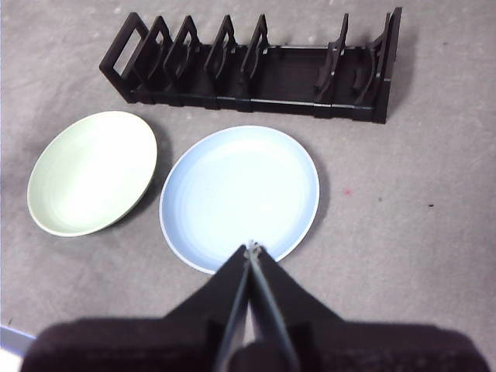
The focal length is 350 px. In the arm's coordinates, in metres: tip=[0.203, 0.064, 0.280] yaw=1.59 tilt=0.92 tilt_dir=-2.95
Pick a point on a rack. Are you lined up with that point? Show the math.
Rack: at (338, 79)
Spot straight below the gripper: (310, 348)
Gap right in the picture ≈ 0.065 m
Gap up in the picture ≈ 0.335 m
Picture right, in the arm's axes = (cos(yaw), sin(yaw)) = (cos(1.59), sin(1.59)) = (-0.019, 1.000)
Picture up, in the arm's axes = (-sin(yaw), cos(yaw)) = (-1.000, -0.019)
Move = gap right * picture right + gap up * picture up = 0.065 * (-0.019, 1.000) + 0.335 * (-1.000, -0.019) = (-0.336, 0.059) m
Target = tip + move = (0.203, 0.064) + (-0.336, 0.059) = (-0.133, 0.123) m
Length of the move = sqrt((-0.336)^2 + 0.059^2) = 0.341 m
Lined up (within 0.02 m)? 0.341 >= 0.02, so no
